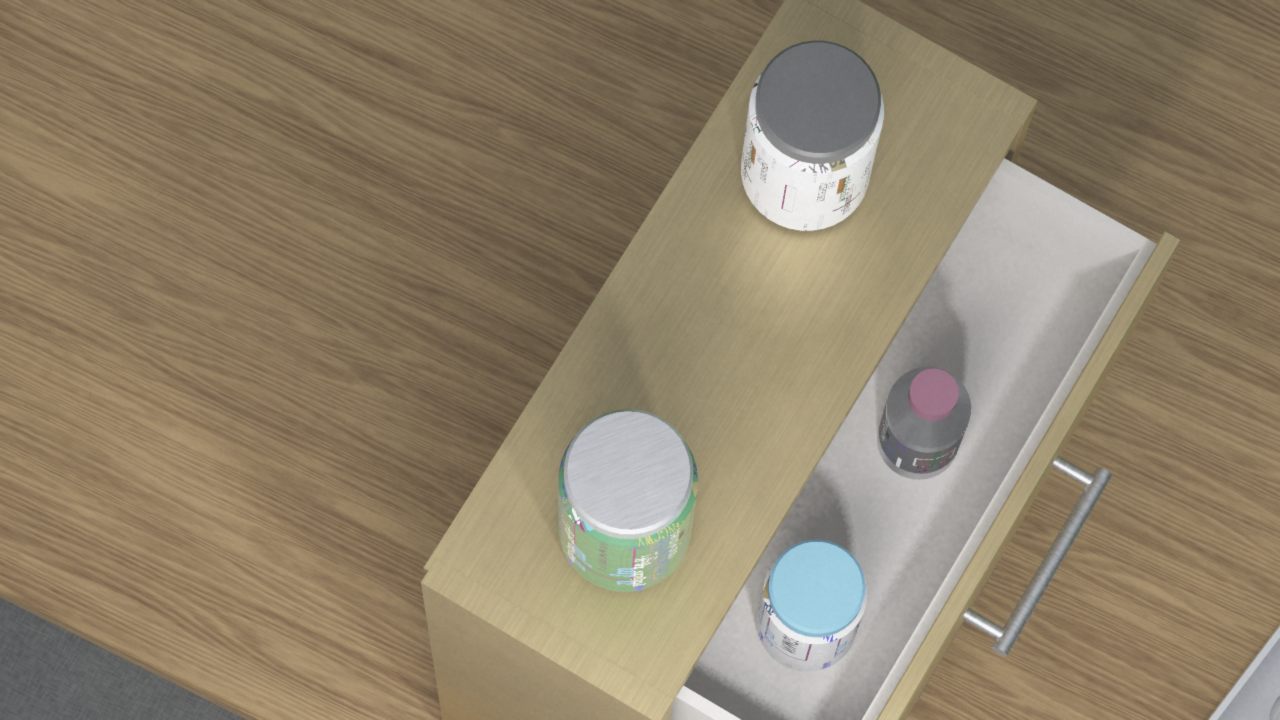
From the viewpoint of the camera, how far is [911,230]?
225.1cm

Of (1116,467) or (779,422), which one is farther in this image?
(1116,467)

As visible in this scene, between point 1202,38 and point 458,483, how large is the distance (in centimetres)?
65.8

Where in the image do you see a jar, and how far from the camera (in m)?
(811, 135), 2.131 m

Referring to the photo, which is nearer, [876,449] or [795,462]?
[795,462]

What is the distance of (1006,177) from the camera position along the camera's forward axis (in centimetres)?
231.5

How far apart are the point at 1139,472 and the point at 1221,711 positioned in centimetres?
21.0

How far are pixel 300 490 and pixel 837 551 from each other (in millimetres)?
565

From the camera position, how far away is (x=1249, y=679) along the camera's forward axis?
103.51 inches

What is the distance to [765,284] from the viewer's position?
88.16 inches

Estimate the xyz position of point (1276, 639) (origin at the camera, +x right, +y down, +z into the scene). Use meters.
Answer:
(0.444, 0.195, 2.564)

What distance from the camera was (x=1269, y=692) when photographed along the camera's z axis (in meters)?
2.63

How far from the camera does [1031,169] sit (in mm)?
2743

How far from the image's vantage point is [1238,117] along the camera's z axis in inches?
108.60

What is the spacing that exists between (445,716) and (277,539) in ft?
0.65

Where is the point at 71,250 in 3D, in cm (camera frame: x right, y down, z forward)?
(-41.9, -8.1, 270.9)

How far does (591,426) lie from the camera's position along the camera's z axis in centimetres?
207.1

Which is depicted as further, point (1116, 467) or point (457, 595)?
point (1116, 467)
